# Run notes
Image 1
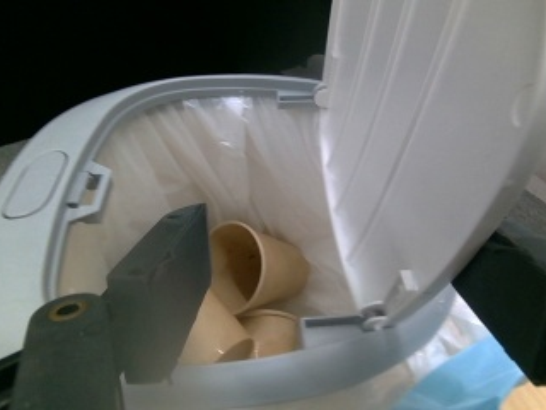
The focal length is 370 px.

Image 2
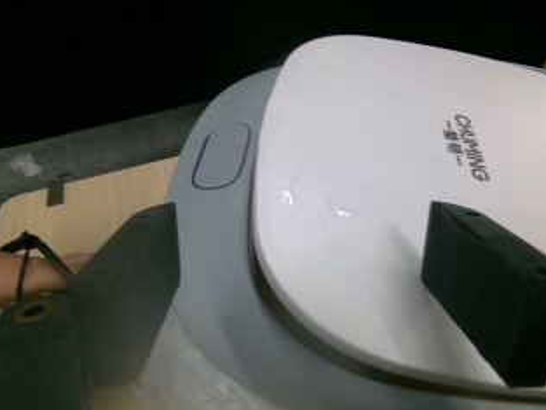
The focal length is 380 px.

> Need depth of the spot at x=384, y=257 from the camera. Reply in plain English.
104 mm, roughly.
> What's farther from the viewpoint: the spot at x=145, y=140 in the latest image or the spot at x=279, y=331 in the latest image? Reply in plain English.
I think the spot at x=145, y=140 in the latest image.
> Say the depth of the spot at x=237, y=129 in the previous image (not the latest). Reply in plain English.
About 254 mm from the camera.
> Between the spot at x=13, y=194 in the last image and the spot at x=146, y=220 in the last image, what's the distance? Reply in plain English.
Looks like 1668 mm.
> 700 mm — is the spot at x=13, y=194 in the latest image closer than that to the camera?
No.
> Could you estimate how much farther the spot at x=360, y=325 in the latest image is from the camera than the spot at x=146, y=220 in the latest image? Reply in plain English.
Approximately 24 mm.
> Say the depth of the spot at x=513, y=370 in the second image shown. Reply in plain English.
Estimated at 70 mm.
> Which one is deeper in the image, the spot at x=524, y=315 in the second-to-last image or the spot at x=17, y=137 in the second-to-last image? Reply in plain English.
It would be the spot at x=17, y=137 in the second-to-last image.
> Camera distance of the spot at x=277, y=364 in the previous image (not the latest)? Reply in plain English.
The camera is 123 mm from the spot at x=277, y=364 in the previous image (not the latest).
